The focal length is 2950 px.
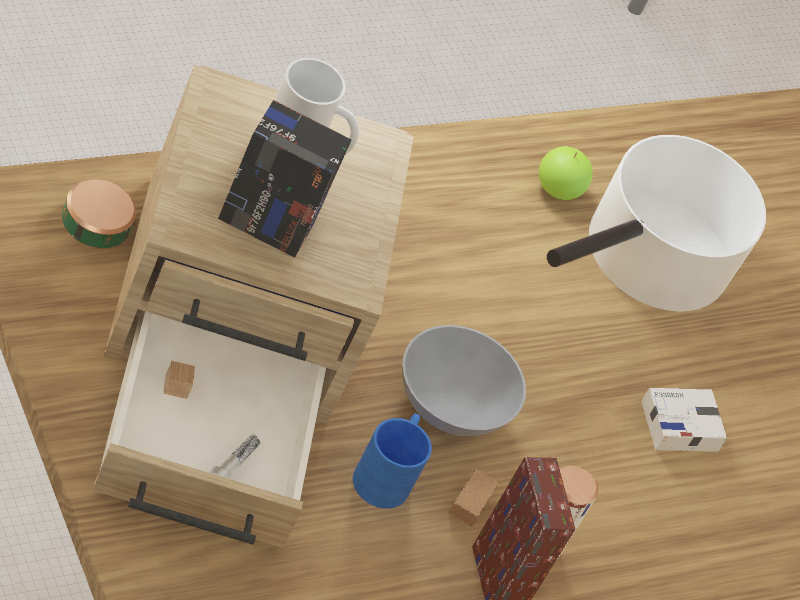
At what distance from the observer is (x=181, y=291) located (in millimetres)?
3298

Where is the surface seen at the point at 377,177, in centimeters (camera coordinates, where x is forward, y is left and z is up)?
(343.2, 2.6, 14.3)

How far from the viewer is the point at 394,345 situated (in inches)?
140.36

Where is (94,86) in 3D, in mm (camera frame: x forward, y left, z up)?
(4690, 486, 340)

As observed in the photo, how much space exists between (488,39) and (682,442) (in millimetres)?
1594

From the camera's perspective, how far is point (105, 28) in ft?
15.674

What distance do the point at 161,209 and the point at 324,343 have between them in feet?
0.781

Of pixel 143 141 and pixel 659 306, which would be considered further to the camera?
pixel 143 141

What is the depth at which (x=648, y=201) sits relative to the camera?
385.0cm

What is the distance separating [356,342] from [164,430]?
241 millimetres

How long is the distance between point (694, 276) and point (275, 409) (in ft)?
1.970

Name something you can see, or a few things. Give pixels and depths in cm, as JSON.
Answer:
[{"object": "bolt", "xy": [236, 457], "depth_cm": 333.4}, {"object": "can", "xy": [98, 213], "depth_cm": 350.3}]

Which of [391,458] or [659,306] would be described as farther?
[659,306]

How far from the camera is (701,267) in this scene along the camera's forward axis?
367.7cm

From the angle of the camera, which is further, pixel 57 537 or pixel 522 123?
pixel 57 537

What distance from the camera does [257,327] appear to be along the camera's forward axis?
10.913 feet

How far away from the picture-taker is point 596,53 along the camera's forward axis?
5.106 m

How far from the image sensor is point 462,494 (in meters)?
3.426
